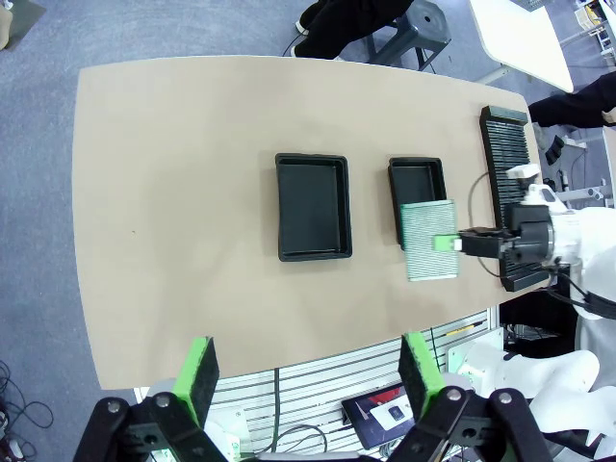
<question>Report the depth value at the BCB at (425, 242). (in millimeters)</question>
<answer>510 millimeters</answer>
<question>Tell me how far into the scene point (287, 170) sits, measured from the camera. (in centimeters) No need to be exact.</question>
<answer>63 centimeters</answer>
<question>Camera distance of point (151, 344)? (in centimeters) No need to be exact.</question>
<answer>54 centimeters</answer>
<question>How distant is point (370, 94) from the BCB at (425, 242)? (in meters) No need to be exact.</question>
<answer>0.37 meters</answer>
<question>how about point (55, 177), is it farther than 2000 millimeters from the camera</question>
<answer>Nope</answer>
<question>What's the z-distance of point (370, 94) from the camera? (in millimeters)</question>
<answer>695 millimeters</answer>
